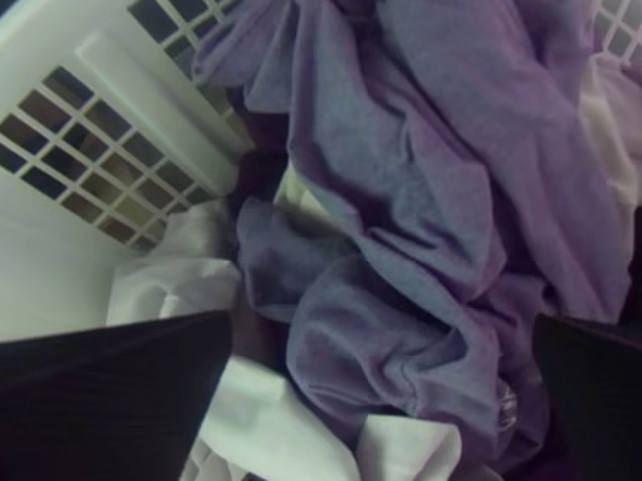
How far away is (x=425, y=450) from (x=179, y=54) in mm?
252

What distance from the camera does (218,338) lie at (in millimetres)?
109

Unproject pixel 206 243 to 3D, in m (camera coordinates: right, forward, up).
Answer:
(-0.083, 0.366, -0.003)

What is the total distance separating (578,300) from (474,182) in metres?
0.08

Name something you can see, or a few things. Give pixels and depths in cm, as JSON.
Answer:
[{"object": "crumpled white garment", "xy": [295, 440], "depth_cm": 22.5}, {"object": "crumpled purple-blue garment", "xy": [444, 113], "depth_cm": 19.7}]

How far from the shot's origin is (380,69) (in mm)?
207

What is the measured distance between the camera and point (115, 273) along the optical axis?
38.8 cm

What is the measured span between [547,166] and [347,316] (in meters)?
0.11

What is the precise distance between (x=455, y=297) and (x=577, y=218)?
0.219 feet

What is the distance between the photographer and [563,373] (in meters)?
0.09

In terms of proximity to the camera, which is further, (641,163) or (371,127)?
(641,163)

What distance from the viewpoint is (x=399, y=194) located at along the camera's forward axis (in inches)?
8.13

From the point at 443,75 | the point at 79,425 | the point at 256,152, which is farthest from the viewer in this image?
the point at 256,152

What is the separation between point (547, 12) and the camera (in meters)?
0.20

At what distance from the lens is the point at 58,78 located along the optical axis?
255mm

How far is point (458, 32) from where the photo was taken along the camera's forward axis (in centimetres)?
18.7

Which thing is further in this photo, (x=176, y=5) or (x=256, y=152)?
(x=256, y=152)

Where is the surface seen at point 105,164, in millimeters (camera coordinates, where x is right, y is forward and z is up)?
(-148, 326, 49)
